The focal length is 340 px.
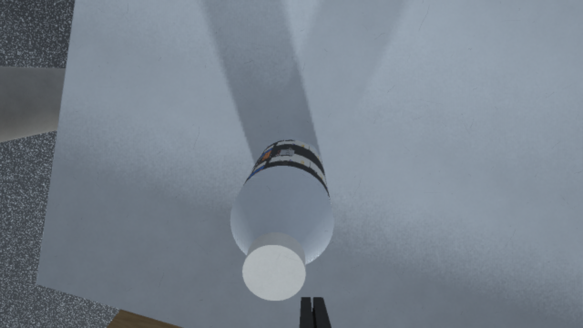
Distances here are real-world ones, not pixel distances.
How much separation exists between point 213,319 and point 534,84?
1.343ft

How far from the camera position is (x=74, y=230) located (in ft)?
1.20

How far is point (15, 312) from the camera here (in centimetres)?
124.2

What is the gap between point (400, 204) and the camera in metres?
0.34

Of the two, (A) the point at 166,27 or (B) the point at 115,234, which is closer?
(A) the point at 166,27

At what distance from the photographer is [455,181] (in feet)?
1.10

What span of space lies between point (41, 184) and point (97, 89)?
1.02 m

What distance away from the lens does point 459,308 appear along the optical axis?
37.0cm

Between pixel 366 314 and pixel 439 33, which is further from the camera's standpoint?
pixel 366 314

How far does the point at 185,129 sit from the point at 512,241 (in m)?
0.35

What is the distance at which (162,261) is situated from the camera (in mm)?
370

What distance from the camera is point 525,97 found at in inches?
12.25

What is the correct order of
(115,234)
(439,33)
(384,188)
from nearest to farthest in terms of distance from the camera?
(439,33)
(384,188)
(115,234)

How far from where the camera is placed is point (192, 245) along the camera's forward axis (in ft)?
1.19

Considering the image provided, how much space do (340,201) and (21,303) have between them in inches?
57.07

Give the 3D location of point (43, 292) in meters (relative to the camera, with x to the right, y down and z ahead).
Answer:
(-0.900, 0.464, 1.215)

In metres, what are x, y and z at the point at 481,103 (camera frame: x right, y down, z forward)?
(0.178, -0.057, 0.314)
